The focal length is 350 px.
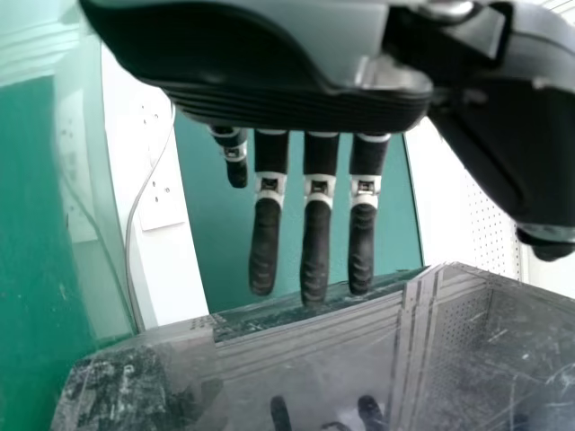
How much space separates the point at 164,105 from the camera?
2.043 ft

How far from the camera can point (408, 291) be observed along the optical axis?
29.0cm
